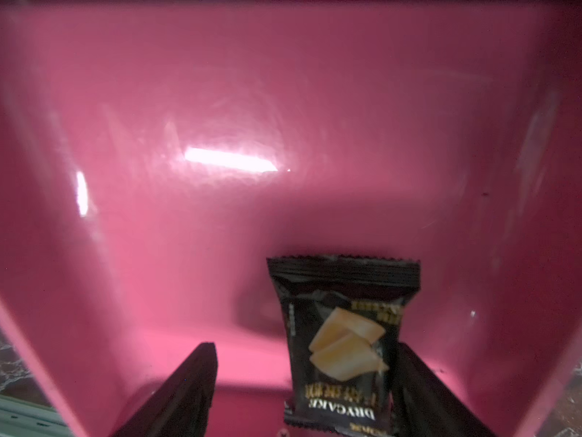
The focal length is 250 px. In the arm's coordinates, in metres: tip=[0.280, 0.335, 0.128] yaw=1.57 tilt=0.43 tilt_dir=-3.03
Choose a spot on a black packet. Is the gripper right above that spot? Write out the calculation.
Black packet: pixel (343, 333)
Spot straight below the gripper: (302, 355)
Offset right in the image ≈ 0.014 m
Offset up in the image ≈ 0.014 m
Image right, in the arm's axes = (cos(yaw), sin(yaw)) = (cos(1.57), sin(1.57)) = (0.001, 1.000)
Image up, in the arm's axes = (-sin(yaw), cos(yaw)) = (-1.000, 0.001)
Move = offset right × image right + offset up × image up = 0.014 × (0.001, 1.000) + 0.014 × (-1.000, 0.001) = (-0.014, 0.014) m
New position = tip + move = (0.280, 0.335) + (-0.014, 0.014) = (0.266, 0.349) m
Length of the move = √((-0.014)² + 0.014²) = 0.01980 m
Lined up (within 0.02 m)? 0.01980 < 0.02, so yes
